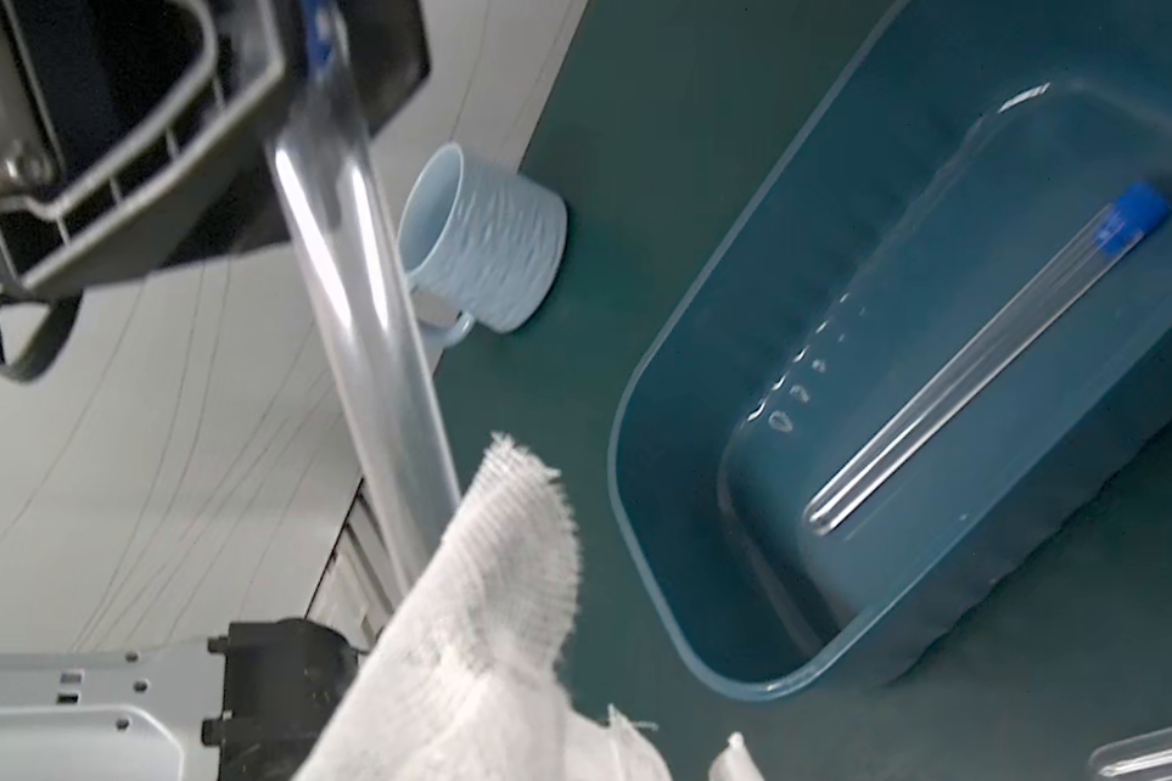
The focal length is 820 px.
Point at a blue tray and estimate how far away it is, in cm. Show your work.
Location: (1076, 63)
Opposite edges: (798, 135), (1120, 465)
Size in the image = √((1120 - 798)² + (465 - 135)²) = 461 px
True size ≈ 16.3 cm
Distance = focal length × true size / size in the image = 820 × 16.3 / 461 = 29.0 cm
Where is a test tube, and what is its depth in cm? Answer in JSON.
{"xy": [1132, 215], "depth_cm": 27.2}
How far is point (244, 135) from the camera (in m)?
0.12
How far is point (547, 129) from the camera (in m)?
0.65
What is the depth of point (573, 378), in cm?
52.2
